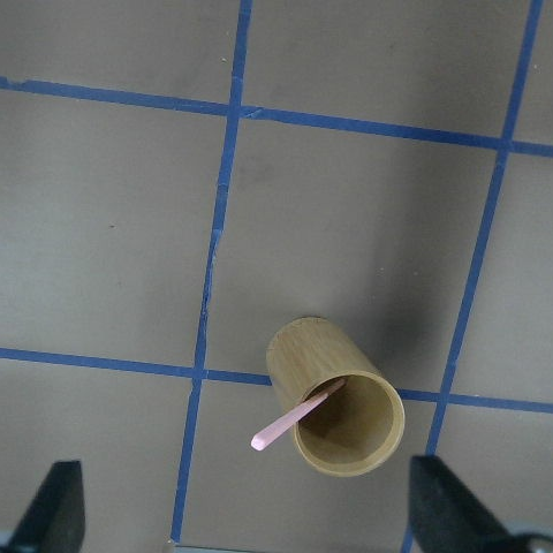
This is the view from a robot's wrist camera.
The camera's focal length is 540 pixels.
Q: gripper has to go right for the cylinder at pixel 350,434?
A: yep
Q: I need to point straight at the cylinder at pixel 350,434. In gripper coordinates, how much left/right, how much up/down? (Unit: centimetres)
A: You'd move 10.4 cm right and 9.7 cm down.
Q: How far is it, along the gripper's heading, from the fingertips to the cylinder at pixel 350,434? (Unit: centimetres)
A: About 25.6 cm, forward only.
